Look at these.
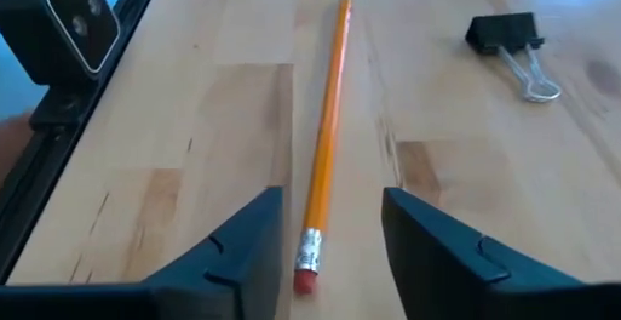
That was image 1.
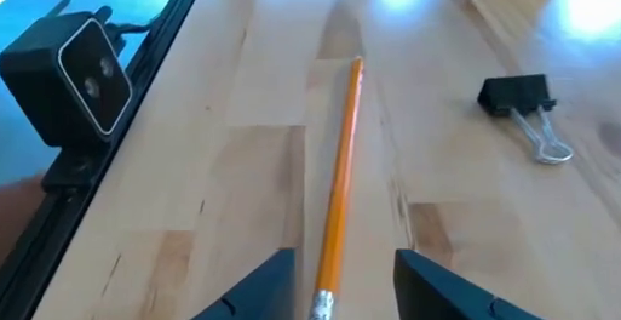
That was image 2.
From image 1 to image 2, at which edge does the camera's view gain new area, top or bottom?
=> Top
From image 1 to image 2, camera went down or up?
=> Up
